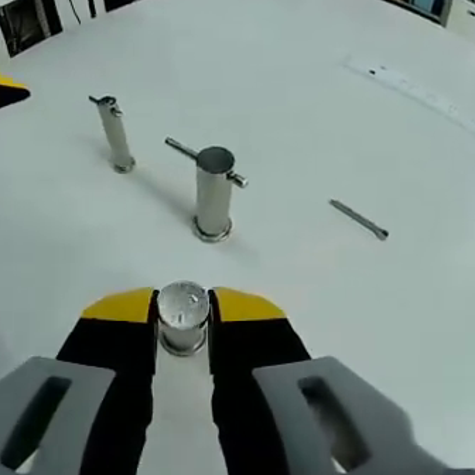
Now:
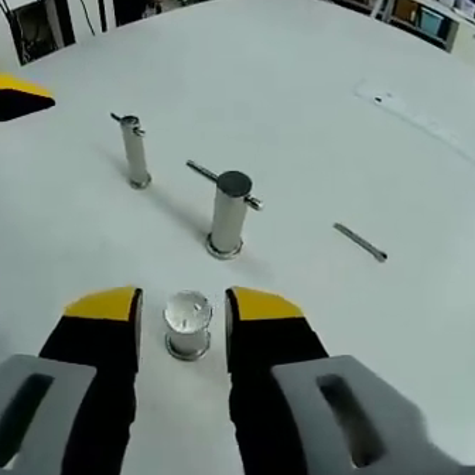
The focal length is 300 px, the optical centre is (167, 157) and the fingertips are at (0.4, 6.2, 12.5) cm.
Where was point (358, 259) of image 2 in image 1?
[355, 237]
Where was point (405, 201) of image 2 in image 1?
[402, 175]
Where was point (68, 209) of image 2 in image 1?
[52, 199]
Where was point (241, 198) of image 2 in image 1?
[223, 175]
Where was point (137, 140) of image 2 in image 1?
[116, 122]
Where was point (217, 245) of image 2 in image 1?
[204, 228]
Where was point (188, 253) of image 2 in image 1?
[175, 238]
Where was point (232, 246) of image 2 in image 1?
[220, 228]
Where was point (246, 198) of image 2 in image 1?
[229, 175]
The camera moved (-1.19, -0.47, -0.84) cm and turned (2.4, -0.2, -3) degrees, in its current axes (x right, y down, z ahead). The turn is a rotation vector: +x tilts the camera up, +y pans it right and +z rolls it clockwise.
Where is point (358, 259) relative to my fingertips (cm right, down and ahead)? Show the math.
Same point in image 1: (355, 237)
Lens distortion: too large to triangulate
Depth by eye: about 18.0 cm
Right of the camera: about 14.2 cm
Down from the camera: about 7.5 cm
From the fingertips = (right, down, depth) - fingertips = (14.2, 7.5, 18.0) - (0.4, 6.2, 12.5) = (13.8, 1.3, 5.5) cm
Is that point where the fingertips would close? no
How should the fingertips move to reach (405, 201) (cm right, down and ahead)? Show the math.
Same point in image 1: (402, 175)
Lens distortion: too large to triangulate
Depth by eye: about 21.1 cm
Right of the camera: about 22.1 cm
Down from the camera: about 4.0 cm
From the fingertips = (right, down, depth) - fingertips = (22.1, 4.0, 21.1) - (0.4, 6.2, 12.5) = (21.7, -2.2, 8.6) cm
Is that point where the fingertips would close? no
